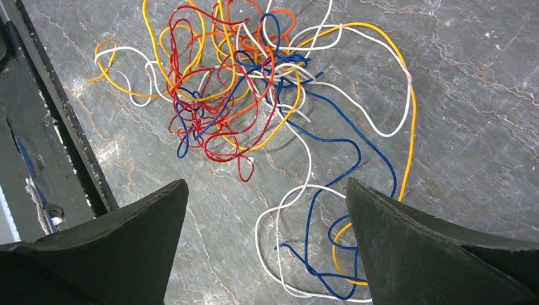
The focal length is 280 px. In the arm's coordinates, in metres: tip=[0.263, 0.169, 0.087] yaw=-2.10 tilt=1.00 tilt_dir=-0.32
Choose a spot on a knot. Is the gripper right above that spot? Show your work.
Knot: pixel (235, 76)
Where the gripper would land: (296, 181)
Gap right in the image ≈ -0.044 m
Gap up in the image ≈ 0.085 m
Image right, in the arm's axes = (cos(yaw), sin(yaw)) = (cos(-2.10), sin(-2.10)) = (-0.505, -0.863)
Image up, in the arm's axes = (-sin(yaw), cos(yaw)) = (0.863, -0.505)
Move = gap right × image right + gap up × image up = -0.044 × (-0.505, -0.863) + 0.085 × (0.863, -0.505) = (0.096, -0.005) m
Target = tip + move = (0.263, 0.169) + (0.096, -0.005) = (0.359, 0.164) m
Length of the move = √(0.096² + (-0.005)²) = 0.096 m
Lined up (within 0.02 m)? 0.096 ≥ 0.02, so no
